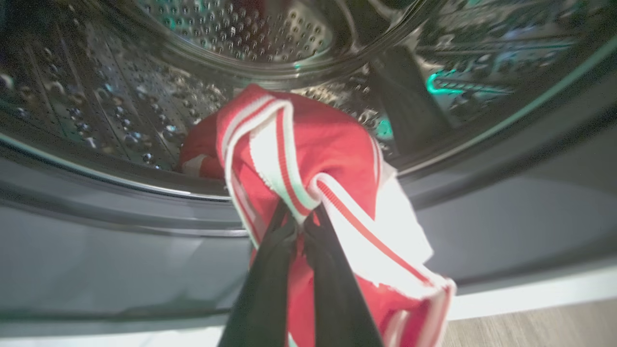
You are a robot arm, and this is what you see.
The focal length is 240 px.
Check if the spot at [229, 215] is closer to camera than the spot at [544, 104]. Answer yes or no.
no
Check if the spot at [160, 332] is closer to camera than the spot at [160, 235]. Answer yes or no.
yes
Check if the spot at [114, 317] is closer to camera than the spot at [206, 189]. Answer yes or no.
yes
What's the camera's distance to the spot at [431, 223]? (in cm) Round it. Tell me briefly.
16 centimeters, roughly.
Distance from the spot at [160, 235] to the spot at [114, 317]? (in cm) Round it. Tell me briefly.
Roughly 5 centimeters in a straight line.
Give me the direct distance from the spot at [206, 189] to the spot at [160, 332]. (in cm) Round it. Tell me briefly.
About 11 centimeters, straight-line.
